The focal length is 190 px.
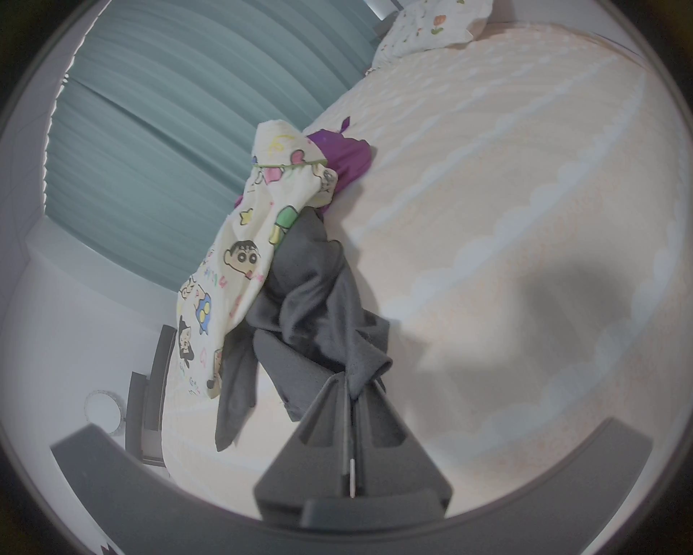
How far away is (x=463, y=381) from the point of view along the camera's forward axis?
0.068 metres

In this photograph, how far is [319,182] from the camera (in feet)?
0.478

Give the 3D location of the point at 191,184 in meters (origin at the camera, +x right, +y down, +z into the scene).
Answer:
(-1.217, -0.733, 1.119)

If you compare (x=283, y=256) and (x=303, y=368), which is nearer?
(x=303, y=368)

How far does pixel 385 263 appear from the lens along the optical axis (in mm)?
124

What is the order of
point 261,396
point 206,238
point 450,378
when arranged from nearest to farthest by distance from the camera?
1. point 450,378
2. point 261,396
3. point 206,238

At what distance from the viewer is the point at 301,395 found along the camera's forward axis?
0.101 m

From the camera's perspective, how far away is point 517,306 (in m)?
0.065

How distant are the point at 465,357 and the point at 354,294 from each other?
7.0cm

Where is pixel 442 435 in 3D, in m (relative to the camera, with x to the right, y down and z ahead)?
(0.043, 0.070, 0.062)

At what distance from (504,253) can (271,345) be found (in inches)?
6.27

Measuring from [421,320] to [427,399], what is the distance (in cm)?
4.0

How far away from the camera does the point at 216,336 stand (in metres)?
0.157

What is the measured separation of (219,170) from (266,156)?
1486 mm

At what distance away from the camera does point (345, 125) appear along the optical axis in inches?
12.52

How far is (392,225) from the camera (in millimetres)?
134

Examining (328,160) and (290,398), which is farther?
(328,160)

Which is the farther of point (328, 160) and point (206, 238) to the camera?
point (206, 238)

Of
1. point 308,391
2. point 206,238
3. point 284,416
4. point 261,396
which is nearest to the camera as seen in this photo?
point 308,391

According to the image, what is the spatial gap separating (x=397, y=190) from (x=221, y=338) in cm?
21.3

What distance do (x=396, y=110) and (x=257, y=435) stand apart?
0.447 meters

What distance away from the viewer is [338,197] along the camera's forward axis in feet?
0.670

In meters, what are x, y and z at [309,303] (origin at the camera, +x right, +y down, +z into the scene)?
(-0.025, 0.017, 0.126)
